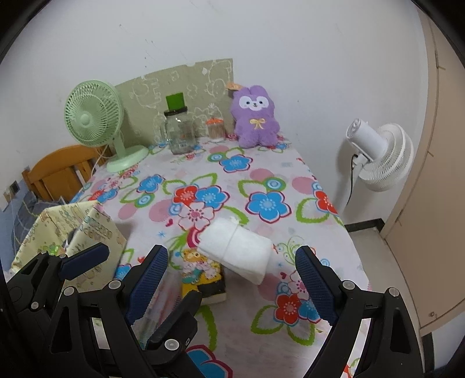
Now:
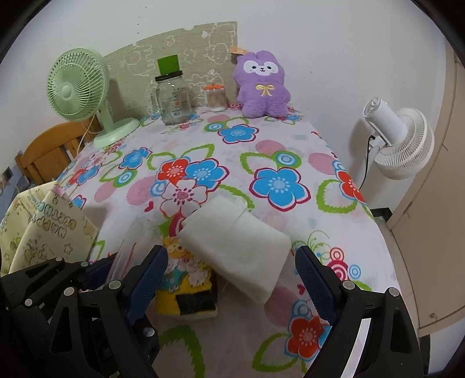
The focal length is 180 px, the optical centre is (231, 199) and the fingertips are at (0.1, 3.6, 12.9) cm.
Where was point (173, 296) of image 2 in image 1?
[195, 286]
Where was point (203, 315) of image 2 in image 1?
[216, 295]
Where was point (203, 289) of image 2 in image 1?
[216, 280]
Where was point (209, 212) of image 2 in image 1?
[216, 227]
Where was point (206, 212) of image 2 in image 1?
[214, 227]
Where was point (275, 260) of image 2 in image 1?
[264, 257]
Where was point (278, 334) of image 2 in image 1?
[268, 305]
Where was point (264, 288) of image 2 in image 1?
[258, 276]
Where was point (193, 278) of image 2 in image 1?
[208, 274]
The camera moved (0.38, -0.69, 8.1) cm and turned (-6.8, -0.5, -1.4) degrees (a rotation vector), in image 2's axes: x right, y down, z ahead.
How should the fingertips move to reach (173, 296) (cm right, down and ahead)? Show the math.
Same point in image 1: (195, 286)
Lens distortion: too large to triangulate
Depth ~ 12.1 cm
Right of the camera ~ -4.5 cm
Down from the camera ~ 7.6 cm
Offset = (right, down, depth) - fingertips = (-4.5, 7.6, 12.1) - (0.1, 3.6, 12.9) = (-4.6, 4.0, -0.8) cm
Between the fingers? no
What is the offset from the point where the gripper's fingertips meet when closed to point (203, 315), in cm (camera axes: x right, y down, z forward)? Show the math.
Same point in image 1: (216, 295)
Lens distortion: too large to triangulate
Depth ~ 11.7 cm
Right of the camera ~ -2.1 cm
Down from the camera ~ 9.0 cm
Offset = (right, down, depth) - fingertips = (-2.1, 9.0, 11.7) - (0.1, 3.6, 12.9) = (-2.2, 5.4, -1.2) cm
Between the fingers? no
